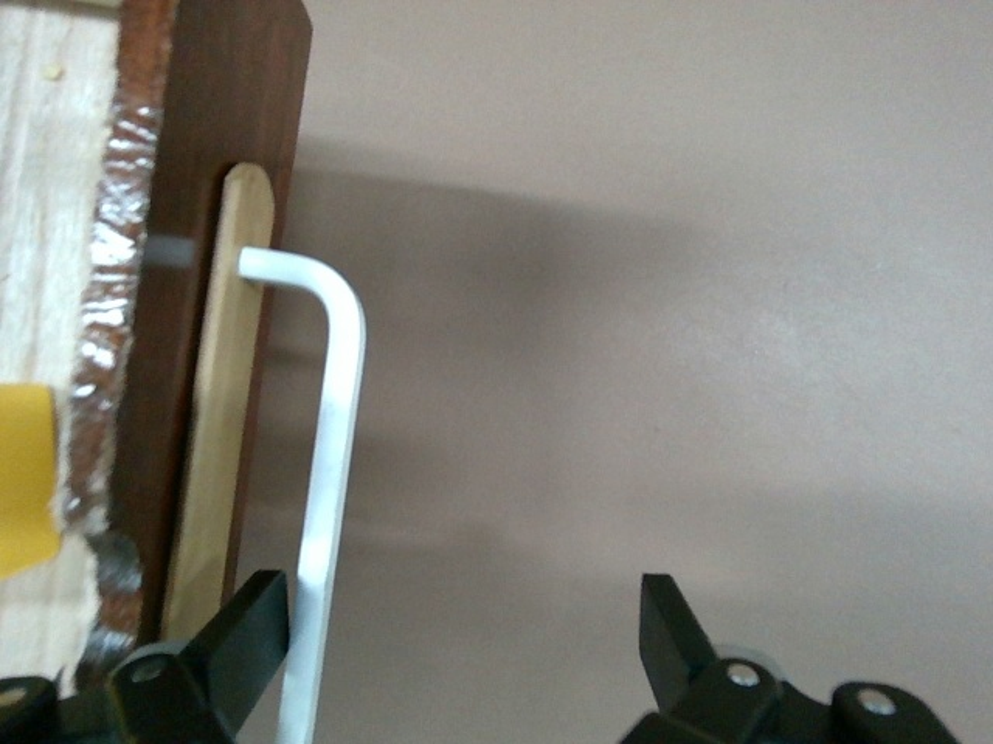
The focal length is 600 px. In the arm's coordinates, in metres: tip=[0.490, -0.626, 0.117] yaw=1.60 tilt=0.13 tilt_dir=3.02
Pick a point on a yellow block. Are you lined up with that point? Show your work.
Yellow block: at (28, 538)
Spot straight below the gripper: (475, 517)
Error right in the image ≈ -0.118 m
Error up in the image ≈ 0.021 m (measured parallel to the ground, though from here the point appears below the landing spot)
Image right, in the arm's axes = (cos(yaw), sin(yaw)) = (cos(1.60), sin(1.60)) = (-0.029, 1.000)
Image up, in the arm's axes = (-sin(yaw), cos(yaw)) = (-1.000, -0.029)
Move = error right × image right + error up × image up = -0.118 × (-0.029, 1.000) + 0.021 × (-1.000, -0.029) = (-0.018, -0.119) m
Target = tip + move = (0.490, -0.626) + (-0.018, -0.119) = (0.472, -0.745) m
Distance to move = √((-0.018)² + (-0.119)²) = 0.120 m
Lined up (within 0.02 m)? 0.120 ≥ 0.02, so no
